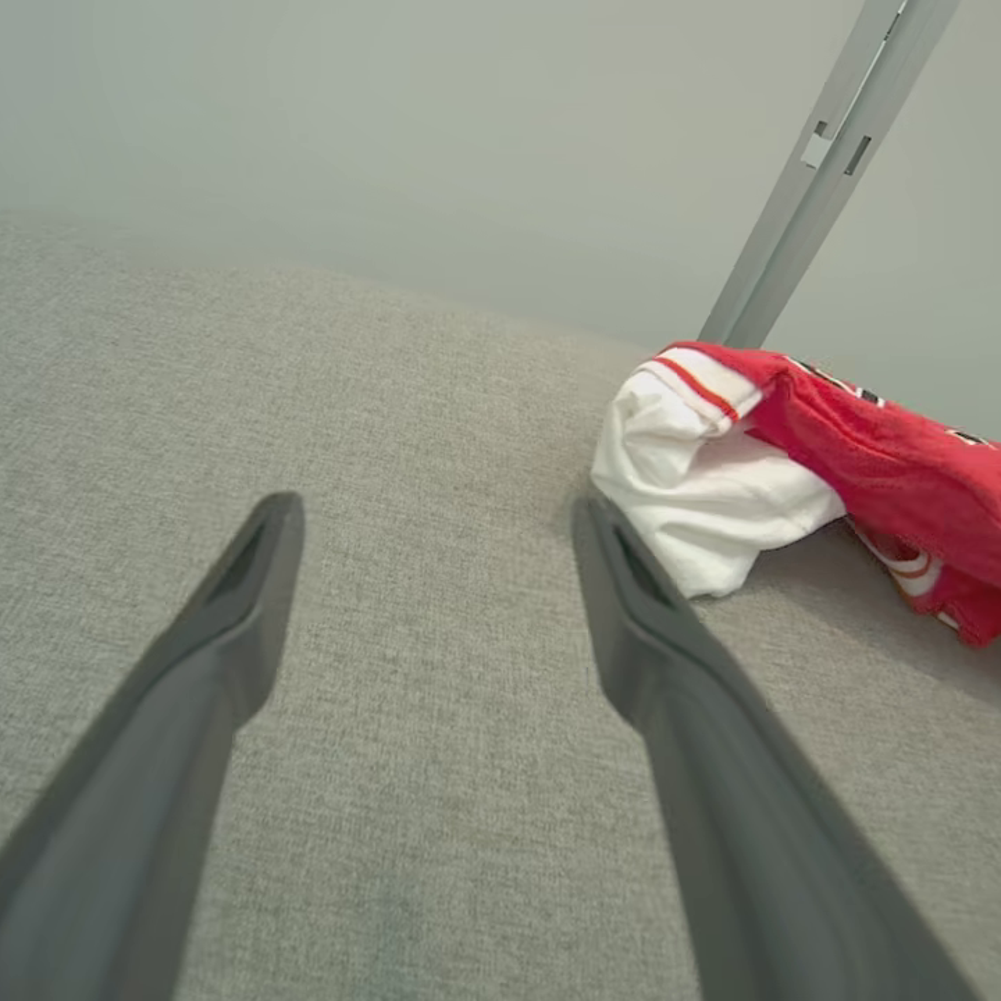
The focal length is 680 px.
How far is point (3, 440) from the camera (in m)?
0.240
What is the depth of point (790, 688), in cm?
22.5
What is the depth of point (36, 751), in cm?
16.4
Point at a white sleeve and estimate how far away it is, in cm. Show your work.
Pixel: (709, 488)
Edge pixels: (628, 381), (764, 550)
Apparent span = √((764 - 628)² + (550 - 381)²) = 217 px
Real span ≈ 7.7 cm
Depth = focal length × real span / apparent span = 680 × 7.7 / 217 = 24.1 cm
